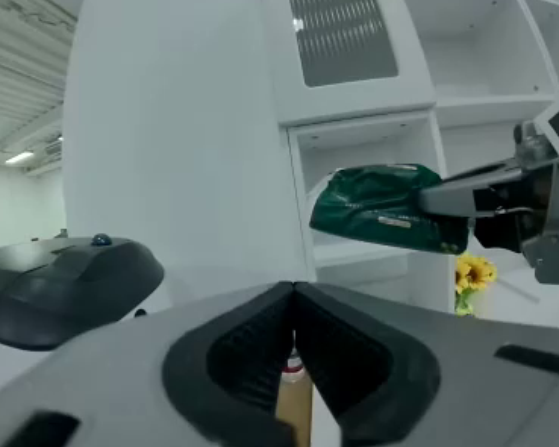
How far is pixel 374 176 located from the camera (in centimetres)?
21.3

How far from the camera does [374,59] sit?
0.324 meters

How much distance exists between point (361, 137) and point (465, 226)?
0.352 meters

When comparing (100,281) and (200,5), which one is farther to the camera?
(200,5)

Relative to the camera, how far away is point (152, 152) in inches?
27.70

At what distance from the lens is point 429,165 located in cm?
38.7

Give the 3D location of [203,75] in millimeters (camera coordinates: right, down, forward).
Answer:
(-256, -470, 621)

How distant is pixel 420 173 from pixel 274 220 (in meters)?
0.491

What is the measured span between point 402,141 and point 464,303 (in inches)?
15.87

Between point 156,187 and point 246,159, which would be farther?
point 156,187

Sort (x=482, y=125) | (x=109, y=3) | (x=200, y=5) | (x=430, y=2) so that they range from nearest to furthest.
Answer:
(x=430, y=2) → (x=482, y=125) → (x=200, y=5) → (x=109, y=3)

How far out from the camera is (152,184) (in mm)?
724

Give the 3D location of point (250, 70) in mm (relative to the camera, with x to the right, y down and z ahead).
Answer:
(-94, -461, 592)

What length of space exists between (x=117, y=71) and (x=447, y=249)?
1.137 m

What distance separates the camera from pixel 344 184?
0.222m

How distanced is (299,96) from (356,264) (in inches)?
19.21

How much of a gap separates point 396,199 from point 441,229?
54mm

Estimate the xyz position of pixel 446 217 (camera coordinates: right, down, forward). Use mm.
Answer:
(158, 1, 190)

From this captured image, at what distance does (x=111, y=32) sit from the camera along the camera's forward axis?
25.96 inches

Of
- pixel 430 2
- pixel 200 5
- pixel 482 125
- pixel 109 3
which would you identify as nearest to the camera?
pixel 430 2

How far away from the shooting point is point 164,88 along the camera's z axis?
655mm

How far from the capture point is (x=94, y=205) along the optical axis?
2.618 ft

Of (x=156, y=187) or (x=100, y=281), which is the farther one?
(x=156, y=187)
